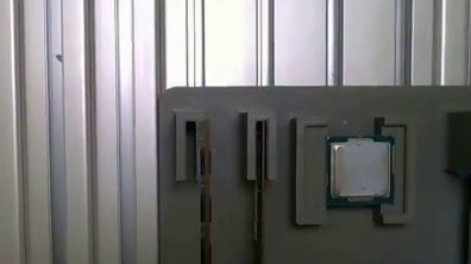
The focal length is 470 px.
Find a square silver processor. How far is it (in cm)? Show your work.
Pixel: (362, 161)
Edges: (360, 138), (360, 200)
Apparent span = 200 - 138 = 62 px
Physical span ≈ 3.3 cm
Depth = focal length * physical span / apparent span = 470 * 3.3 / 62 = 25.0 cm
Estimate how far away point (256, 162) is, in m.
0.24
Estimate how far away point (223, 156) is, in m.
0.26
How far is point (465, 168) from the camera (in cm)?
24.5
